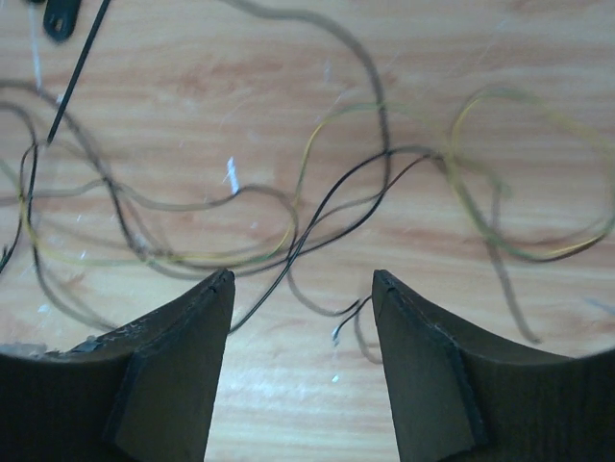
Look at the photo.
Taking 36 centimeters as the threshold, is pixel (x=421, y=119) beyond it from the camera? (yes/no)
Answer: no
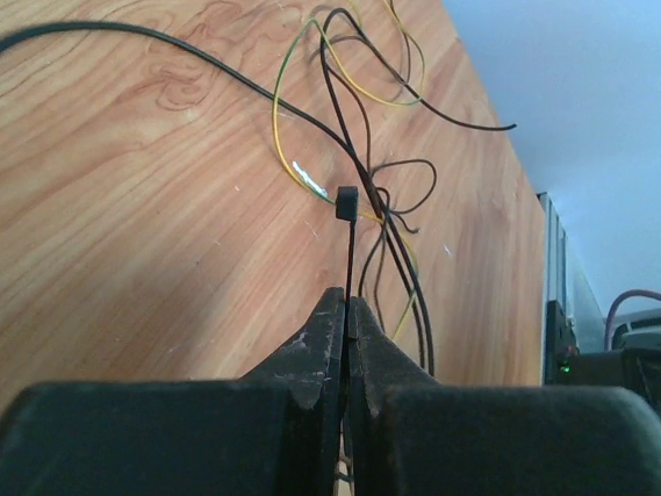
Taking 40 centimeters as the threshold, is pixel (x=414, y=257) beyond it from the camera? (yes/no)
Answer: no
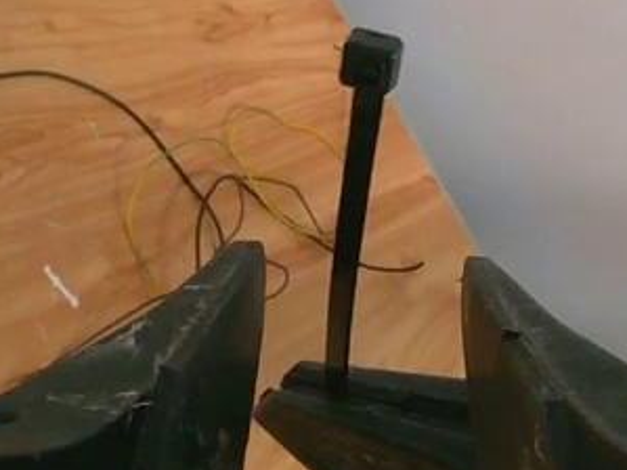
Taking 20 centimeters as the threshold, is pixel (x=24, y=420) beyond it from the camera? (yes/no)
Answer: no
